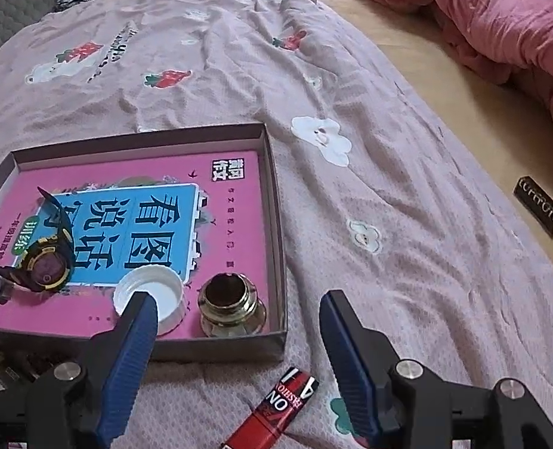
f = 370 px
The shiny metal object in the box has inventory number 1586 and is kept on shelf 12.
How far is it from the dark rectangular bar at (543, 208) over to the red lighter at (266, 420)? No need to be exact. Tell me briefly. Close to 346 mm.
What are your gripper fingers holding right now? Nothing
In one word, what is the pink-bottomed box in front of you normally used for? Storage
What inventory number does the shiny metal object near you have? 1586
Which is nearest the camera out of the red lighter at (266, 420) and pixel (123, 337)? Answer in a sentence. It looks like pixel (123, 337) is nearer.
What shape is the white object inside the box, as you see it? Round, like a disc
